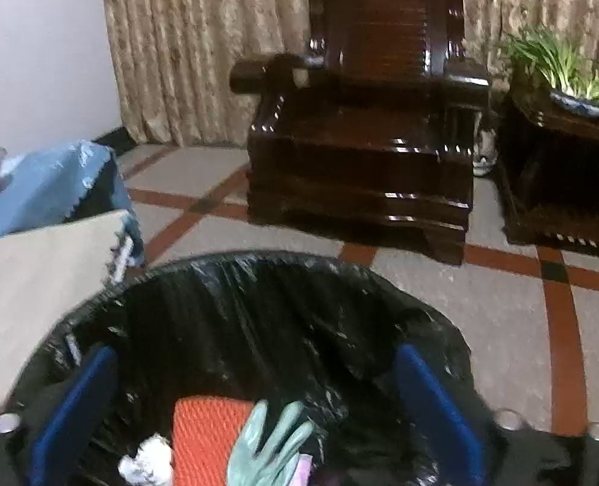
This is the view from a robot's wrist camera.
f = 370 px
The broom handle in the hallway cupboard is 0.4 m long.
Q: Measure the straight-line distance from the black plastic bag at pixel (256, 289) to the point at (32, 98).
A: 2.24 metres
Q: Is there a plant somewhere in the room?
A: Yes, there is a leafy green plant at the upper right.
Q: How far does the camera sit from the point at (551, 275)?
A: 1.06 metres
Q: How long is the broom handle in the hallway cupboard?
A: 0.4 m
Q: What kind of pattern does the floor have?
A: Pale speckled areas crossed by reddish-brown bands
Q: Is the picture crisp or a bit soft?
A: It is a bit soft and grainy, with the blue parts near the bottom looking blurry.
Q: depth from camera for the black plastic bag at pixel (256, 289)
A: 0.38 metres
